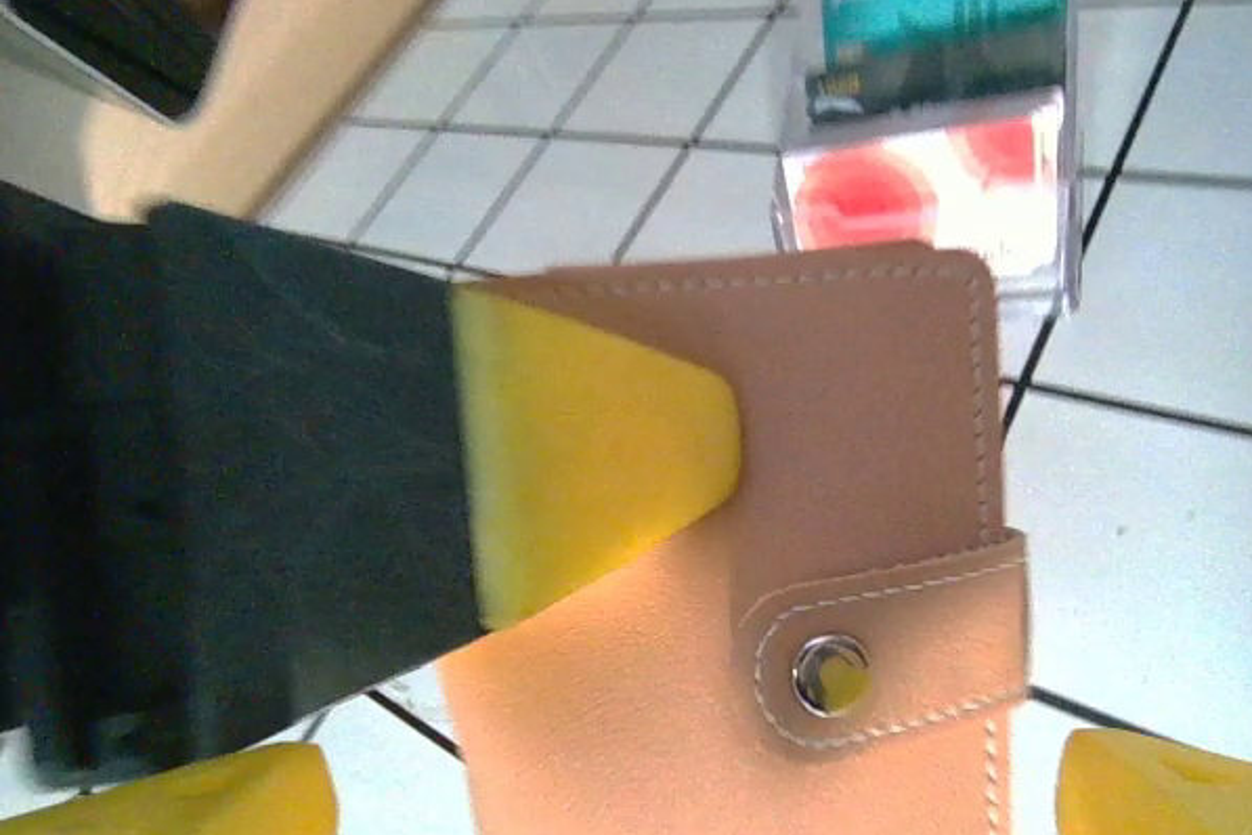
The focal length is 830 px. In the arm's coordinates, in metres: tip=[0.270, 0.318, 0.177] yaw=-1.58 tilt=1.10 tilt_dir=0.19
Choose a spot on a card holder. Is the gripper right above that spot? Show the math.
Card holder: pixel (693, 762)
Spot straight below the gripper: (724, 805)
Error right in the image ≈ -0.002 m
Error up in the image ≈ 0.005 m
Image right, in the arm's axes = (cos(yaw), sin(yaw)) = (cos(-1.58), sin(-1.58)) = (-0.009, -1.000)
Image up, in the arm's axes = (-sin(yaw), cos(yaw)) = (1.000, -0.009)
Move = error right · image right + error up · image up = -0.002 · (-0.009, -1.000) + 0.005 · (1.000, -0.009) = (0.005, 0.002) m
Goal = tip + move = (0.270, 0.318) + (0.005, 0.002) = (0.275, 0.320) m
Length of the move = √(0.005² + 0.002²) = 0.005 m
Lined up (within 0.02 m)? 0.005 < 0.02, so yes
